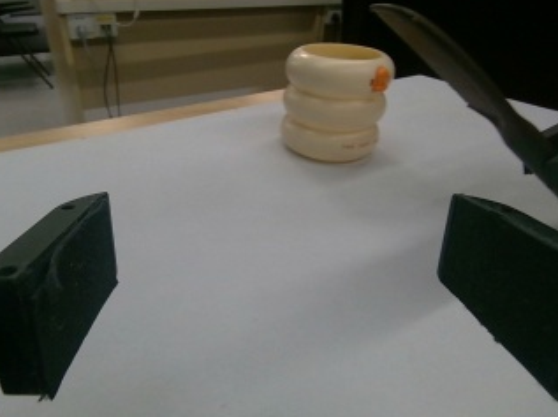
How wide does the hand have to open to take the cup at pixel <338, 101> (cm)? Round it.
10 cm wide.
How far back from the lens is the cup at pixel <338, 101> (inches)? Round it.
The camera is 14 in from the cup at pixel <338, 101>.
